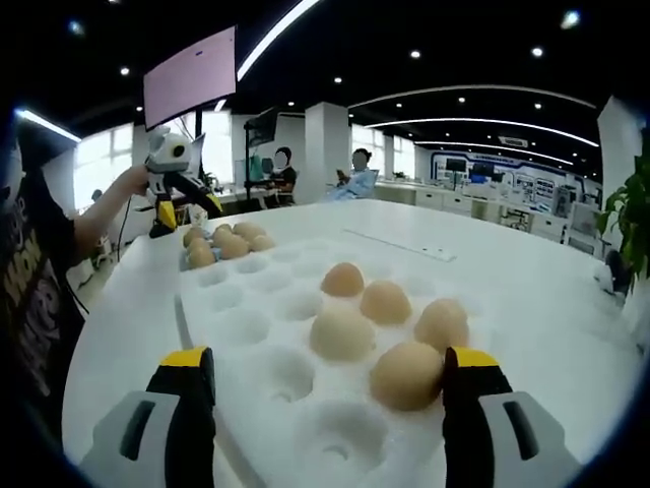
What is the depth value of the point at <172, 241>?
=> Around 0.493 metres
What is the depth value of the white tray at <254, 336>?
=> Around 0.140 metres
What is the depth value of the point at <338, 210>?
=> Around 0.817 metres
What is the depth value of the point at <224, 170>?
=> Around 4.140 metres
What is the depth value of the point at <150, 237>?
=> Around 0.541 metres
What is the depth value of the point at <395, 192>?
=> Around 2.975 metres
